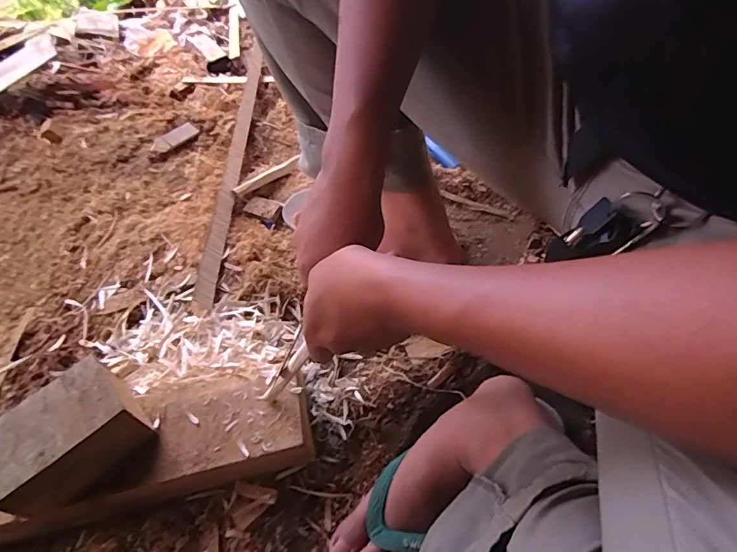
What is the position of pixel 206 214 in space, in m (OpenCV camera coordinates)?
(-0.235, -0.090, 0.696)

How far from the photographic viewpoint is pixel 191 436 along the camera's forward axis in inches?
18.66

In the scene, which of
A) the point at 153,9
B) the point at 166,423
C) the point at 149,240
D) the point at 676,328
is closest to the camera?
the point at 676,328

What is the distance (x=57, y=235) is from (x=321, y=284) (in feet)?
1.894

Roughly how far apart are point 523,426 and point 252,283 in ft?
1.260

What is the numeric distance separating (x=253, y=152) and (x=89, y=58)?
0.563 m

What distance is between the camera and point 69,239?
0.703 metres

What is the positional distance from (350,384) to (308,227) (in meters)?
0.212

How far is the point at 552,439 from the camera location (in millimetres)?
339

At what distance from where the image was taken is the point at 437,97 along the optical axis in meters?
0.383

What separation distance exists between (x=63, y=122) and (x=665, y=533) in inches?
40.31

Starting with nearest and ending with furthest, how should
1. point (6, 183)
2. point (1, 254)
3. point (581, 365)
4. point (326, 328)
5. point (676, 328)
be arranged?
1. point (676, 328)
2. point (581, 365)
3. point (326, 328)
4. point (1, 254)
5. point (6, 183)

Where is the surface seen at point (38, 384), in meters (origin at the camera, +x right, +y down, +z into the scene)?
(-0.400, 0.132, 0.588)

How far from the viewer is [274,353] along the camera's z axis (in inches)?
21.48

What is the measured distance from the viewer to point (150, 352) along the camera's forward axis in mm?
574

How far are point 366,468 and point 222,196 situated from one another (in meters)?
0.435

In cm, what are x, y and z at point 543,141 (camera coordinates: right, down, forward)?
(13.8, -10.6, 36.1)

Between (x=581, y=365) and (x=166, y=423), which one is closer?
(x=581, y=365)

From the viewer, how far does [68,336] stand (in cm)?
62.1

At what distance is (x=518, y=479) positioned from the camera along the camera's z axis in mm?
304

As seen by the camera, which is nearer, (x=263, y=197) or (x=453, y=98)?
(x=453, y=98)

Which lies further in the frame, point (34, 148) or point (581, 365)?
point (34, 148)

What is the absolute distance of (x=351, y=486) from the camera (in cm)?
49.0
